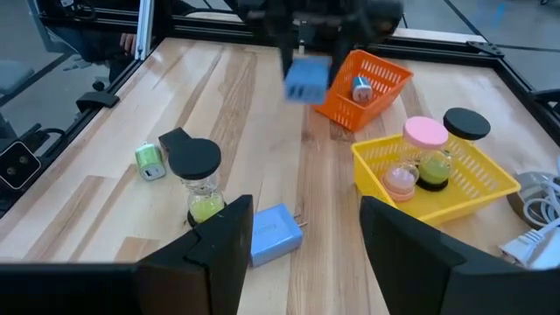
Q1. Which one, the black cap at [465, 122] or the yellow basket at [481, 183], is farther from the gripper's fingertips?
A1. The yellow basket

Q2. Is the black cap at [465, 122] sitting left or right of the light-blue block at [276, 231] in the photo?
A2. Right

Q3. To land on the yellow basket at [481, 183], should the light-blue block at [276, 231] move up or down on screen?
A3. Up

